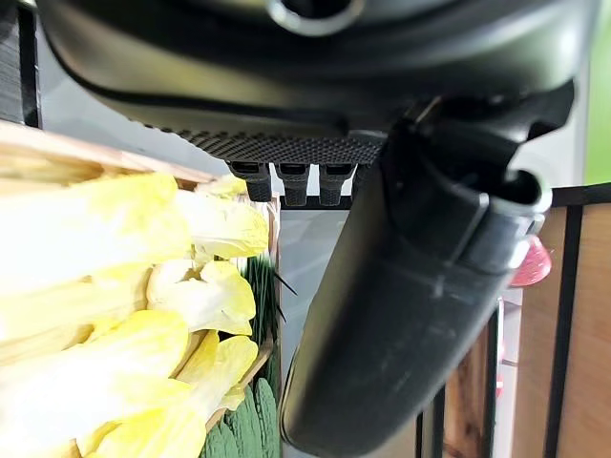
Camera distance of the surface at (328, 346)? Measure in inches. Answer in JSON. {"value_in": 2.4}
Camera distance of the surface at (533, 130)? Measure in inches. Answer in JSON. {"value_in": 1.9}
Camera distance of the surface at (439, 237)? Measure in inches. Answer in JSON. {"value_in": 1.9}
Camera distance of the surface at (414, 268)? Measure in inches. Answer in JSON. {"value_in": 2.0}
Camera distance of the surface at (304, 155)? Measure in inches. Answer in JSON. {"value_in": 3.8}
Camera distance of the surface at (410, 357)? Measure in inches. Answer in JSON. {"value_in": 2.3}
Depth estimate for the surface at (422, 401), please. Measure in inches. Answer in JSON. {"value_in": 2.5}
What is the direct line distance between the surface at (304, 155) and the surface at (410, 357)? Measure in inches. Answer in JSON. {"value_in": 2.7}
